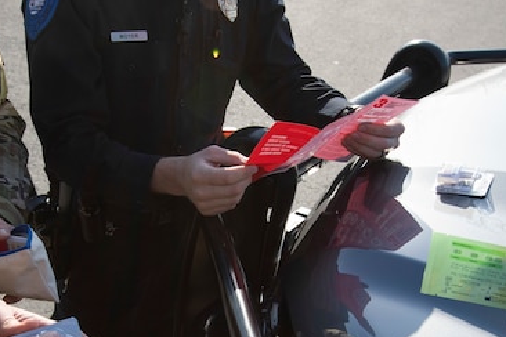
Input: Estimate depth: the green information card seen at <476, 272>.
Output: 109.7 centimetres
Input: Compute the depth of the red paper card seen at <318, 140> in camera coordinates.
Output: 125.0 centimetres
Input: How far is the red paper card seen at <318, 140> from the green information card seen at <476, 272>?
Output: 27.8 centimetres
